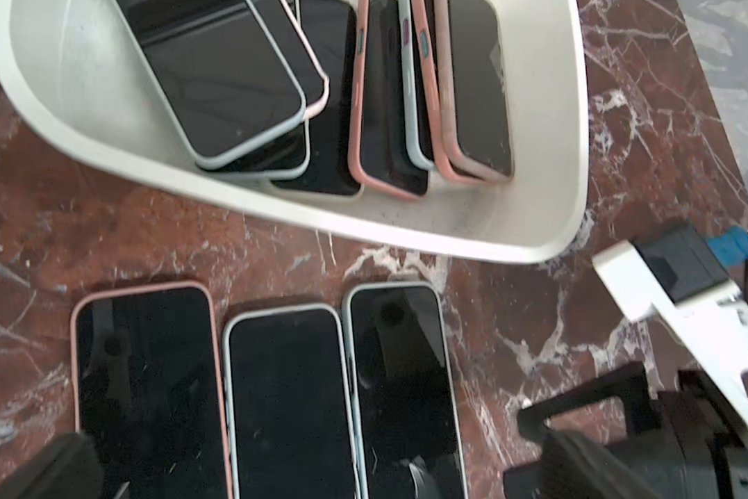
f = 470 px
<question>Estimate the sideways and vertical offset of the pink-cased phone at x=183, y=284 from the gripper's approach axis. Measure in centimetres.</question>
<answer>left: 8 centimetres and down: 8 centimetres</answer>
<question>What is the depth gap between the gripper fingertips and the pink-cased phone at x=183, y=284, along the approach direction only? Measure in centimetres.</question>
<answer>about 15 centimetres</answer>
